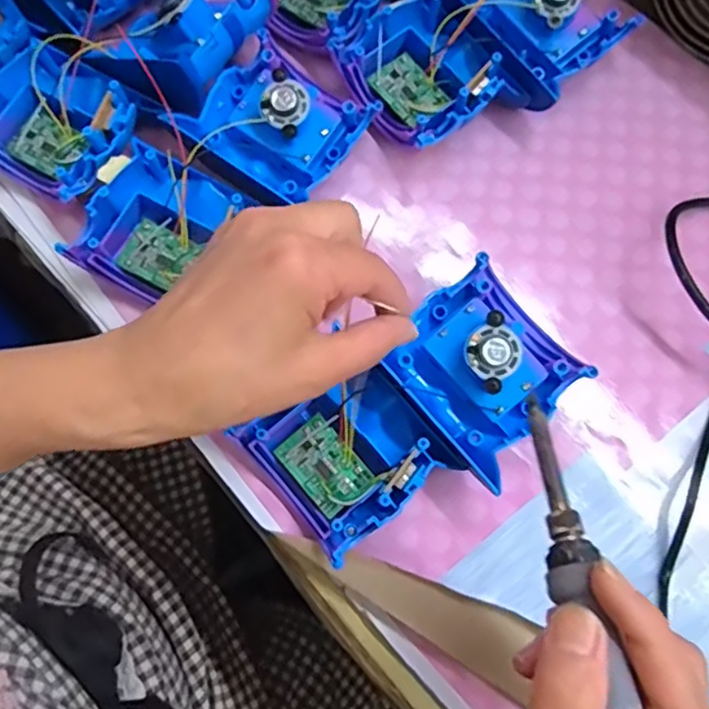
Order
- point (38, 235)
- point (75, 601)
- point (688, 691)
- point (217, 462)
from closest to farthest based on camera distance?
1. point (688, 691)
2. point (217, 462)
3. point (38, 235)
4. point (75, 601)

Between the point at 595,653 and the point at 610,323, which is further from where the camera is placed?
the point at 610,323

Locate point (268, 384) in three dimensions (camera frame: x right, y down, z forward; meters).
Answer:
(-0.032, 0.011, 0.234)

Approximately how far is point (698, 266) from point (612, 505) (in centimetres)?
14.6

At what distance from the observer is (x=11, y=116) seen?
34.2cm

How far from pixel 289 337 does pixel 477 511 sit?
0.156 m

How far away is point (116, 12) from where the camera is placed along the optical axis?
363 millimetres

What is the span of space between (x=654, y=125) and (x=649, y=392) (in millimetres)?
164

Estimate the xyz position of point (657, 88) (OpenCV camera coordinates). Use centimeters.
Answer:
(18.5, -16.3, 39.6)

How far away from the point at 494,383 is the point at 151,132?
0.241m

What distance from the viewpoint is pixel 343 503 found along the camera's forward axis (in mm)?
308

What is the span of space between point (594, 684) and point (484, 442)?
12.8 centimetres

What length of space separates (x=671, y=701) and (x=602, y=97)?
324 millimetres

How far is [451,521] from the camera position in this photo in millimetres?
329

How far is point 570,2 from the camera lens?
36.0 centimetres

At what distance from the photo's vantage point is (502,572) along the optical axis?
32.6cm

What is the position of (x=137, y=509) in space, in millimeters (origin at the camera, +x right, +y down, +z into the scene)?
(-165, 117, 485)

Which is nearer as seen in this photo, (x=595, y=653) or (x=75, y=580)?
(x=595, y=653)

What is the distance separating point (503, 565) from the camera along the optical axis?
326mm

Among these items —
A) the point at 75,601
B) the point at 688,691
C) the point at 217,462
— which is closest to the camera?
the point at 688,691

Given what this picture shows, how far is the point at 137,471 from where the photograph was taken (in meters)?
0.506

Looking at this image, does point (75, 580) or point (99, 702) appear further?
point (75, 580)

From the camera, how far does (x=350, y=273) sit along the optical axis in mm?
241
